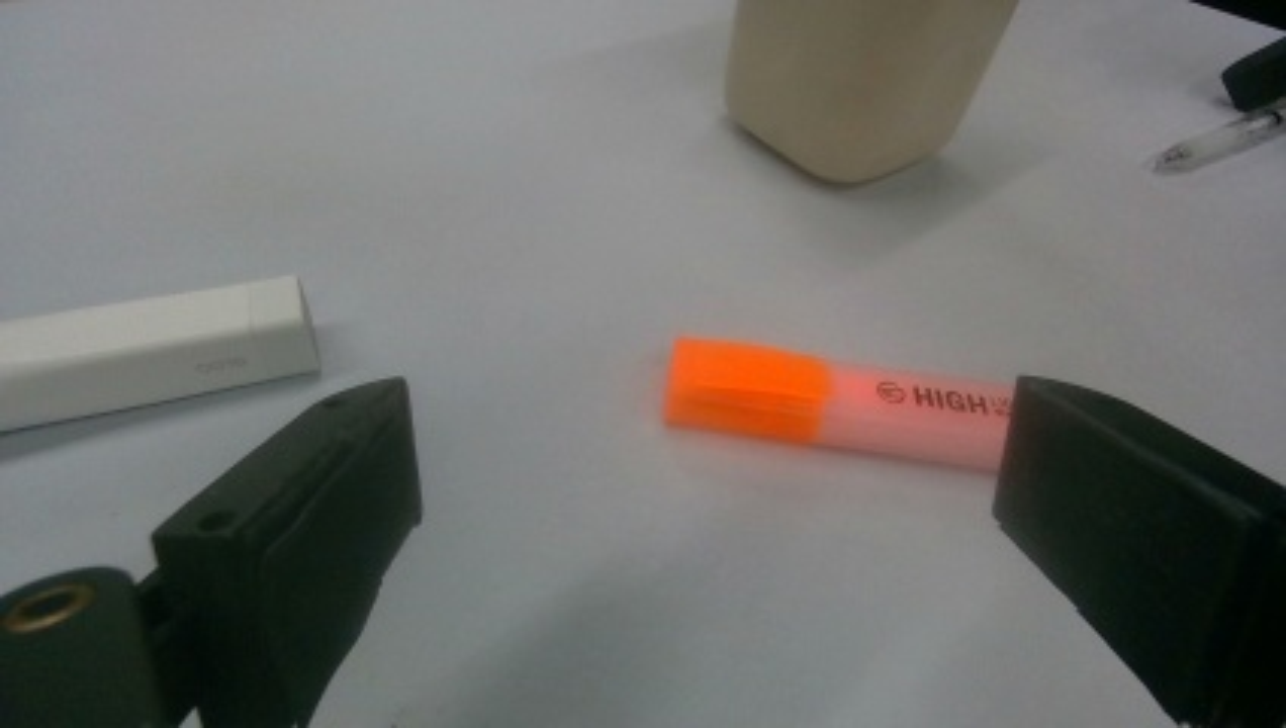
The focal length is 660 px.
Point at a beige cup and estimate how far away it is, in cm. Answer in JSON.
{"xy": [853, 71], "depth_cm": 22.1}
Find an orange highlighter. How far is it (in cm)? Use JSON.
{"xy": [753, 389], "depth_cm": 16.7}
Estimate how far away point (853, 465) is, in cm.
17.2
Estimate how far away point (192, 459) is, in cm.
15.4
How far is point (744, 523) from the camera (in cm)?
15.7
